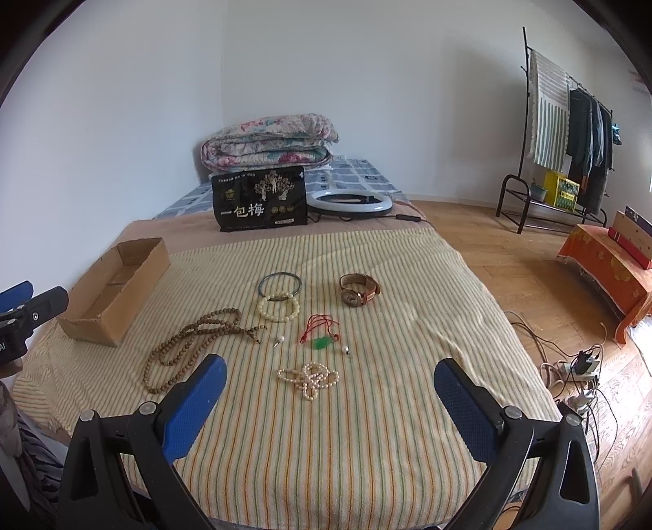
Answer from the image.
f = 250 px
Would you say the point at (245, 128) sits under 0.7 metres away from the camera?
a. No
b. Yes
a
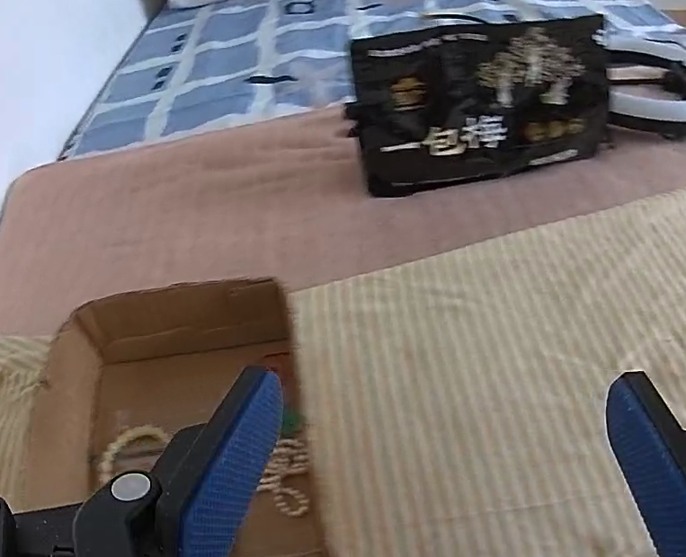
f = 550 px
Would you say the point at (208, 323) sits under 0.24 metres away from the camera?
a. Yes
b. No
b
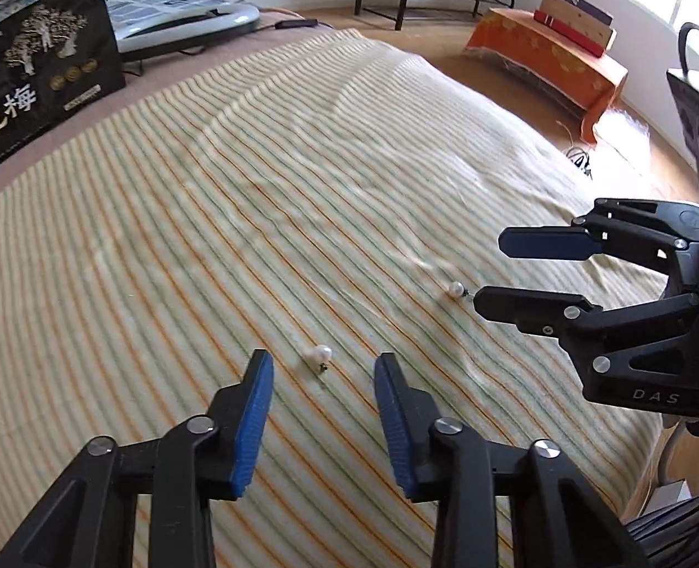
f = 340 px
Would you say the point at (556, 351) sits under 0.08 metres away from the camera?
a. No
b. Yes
a
